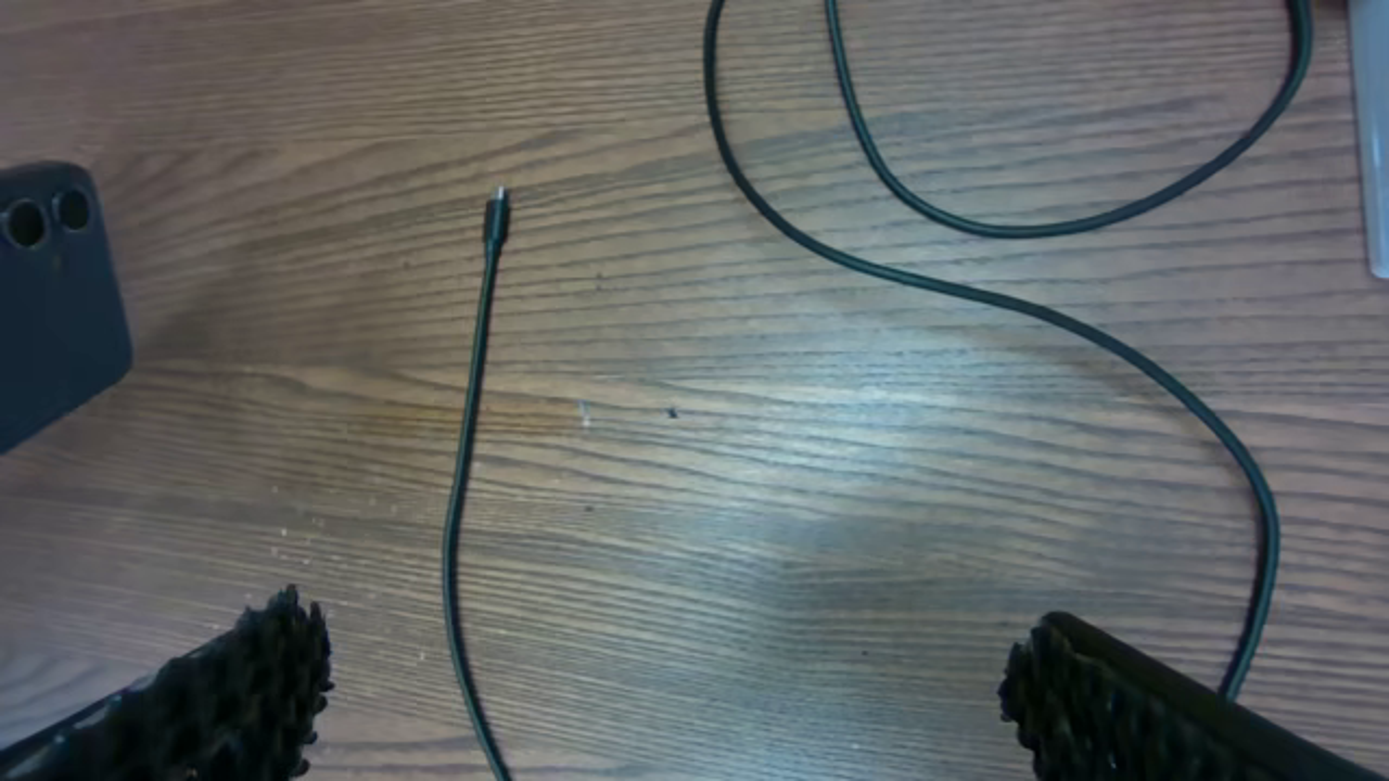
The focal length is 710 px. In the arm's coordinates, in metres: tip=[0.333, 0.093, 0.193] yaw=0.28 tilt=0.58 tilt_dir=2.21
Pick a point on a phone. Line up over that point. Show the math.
Phone: at (66, 333)
Going straight down, the gripper lands at: (800, 527)
Offset right in the image ≈ -0.224 m
Offset up in the image ≈ 0.064 m
Image right, in the arm's axes = (cos(yaw), sin(yaw)) = (cos(0.28), sin(0.28)) = (0.961, 0.276)
Image up, in the arm's axes = (-sin(yaw), cos(yaw)) = (-0.276, 0.961)
Move = offset right × image right + offset up × image up = -0.224 × (0.961, 0.276) + 0.064 × (-0.276, 0.961) = (-0.233, 0.000) m
Goal = tip + move = (0.333, 0.093) + (-0.233, 0.000) = (0.100, 0.093) m
Distance to move = √((-0.233)² + 0.000²) = 0.233 m
Lined up before the move (within 0.02 m)? 0.233 ≥ 0.02, so no
